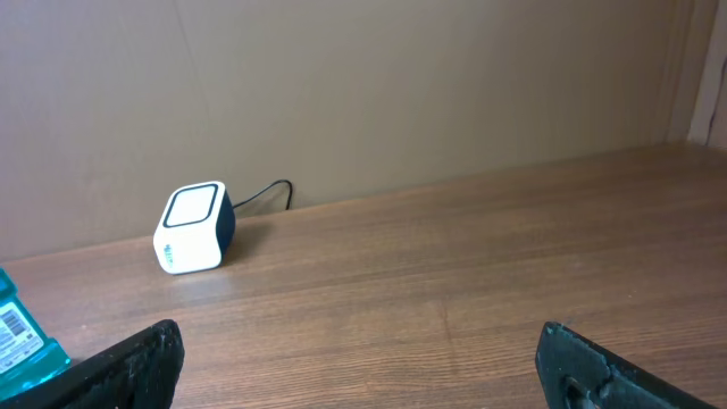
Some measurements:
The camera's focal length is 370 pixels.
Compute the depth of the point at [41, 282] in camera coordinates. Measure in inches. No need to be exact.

Estimated at 22 inches.

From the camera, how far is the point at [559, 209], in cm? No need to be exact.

That's 49 centimeters.

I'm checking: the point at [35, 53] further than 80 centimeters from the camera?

no

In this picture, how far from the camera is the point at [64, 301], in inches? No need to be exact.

The depth is 20 inches.

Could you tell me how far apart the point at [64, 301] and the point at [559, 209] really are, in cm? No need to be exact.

It's about 69 centimeters.

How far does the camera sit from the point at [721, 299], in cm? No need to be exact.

Roughly 31 centimeters.

